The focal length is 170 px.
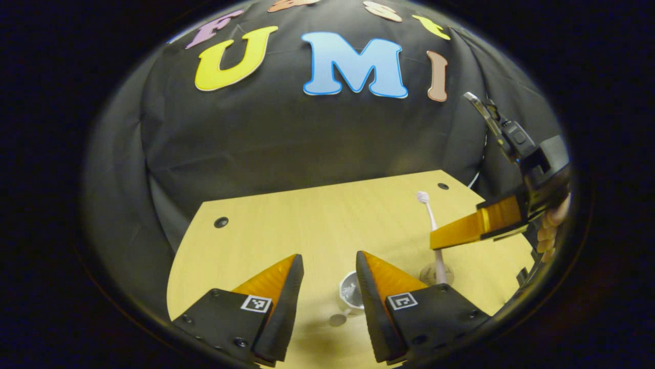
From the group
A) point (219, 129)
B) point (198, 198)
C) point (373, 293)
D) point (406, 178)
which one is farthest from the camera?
point (406, 178)

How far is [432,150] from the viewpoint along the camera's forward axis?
0.681 metres

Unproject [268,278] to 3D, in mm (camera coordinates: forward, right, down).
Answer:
(93, -42, 75)

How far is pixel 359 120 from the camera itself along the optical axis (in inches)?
20.99

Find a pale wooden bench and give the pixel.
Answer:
[307,216]

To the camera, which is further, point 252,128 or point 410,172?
point 410,172

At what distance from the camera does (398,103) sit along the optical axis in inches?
20.63

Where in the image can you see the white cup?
(351,293)

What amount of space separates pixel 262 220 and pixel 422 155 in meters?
0.759

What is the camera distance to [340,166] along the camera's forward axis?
60.7 centimetres

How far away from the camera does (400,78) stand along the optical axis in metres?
0.460

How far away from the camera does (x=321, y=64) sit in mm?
393

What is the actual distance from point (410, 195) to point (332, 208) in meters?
0.285

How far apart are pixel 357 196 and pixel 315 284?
363 mm

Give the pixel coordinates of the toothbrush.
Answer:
(439, 266)

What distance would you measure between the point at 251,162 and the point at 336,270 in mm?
463

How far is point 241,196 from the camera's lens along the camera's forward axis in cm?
56.9

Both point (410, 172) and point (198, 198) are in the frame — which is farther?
point (410, 172)

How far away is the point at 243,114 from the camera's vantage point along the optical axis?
16.69 inches

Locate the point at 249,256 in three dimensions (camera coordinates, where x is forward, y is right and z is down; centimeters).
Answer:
(32.1, -18.6, 19.0)
